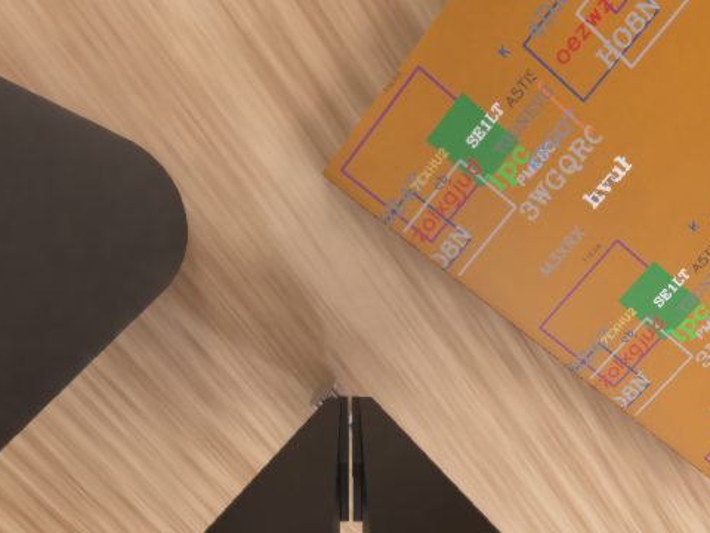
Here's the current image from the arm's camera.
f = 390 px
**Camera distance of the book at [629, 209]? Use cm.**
About 10.0 cm from the camera.

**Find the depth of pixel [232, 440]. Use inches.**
5.4 in or so.

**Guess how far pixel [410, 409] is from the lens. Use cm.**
It's roughly 13.9 cm from the lens.

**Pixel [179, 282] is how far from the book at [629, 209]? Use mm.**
130 mm

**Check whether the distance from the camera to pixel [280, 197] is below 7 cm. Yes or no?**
No.

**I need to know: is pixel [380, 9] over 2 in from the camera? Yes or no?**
Yes.

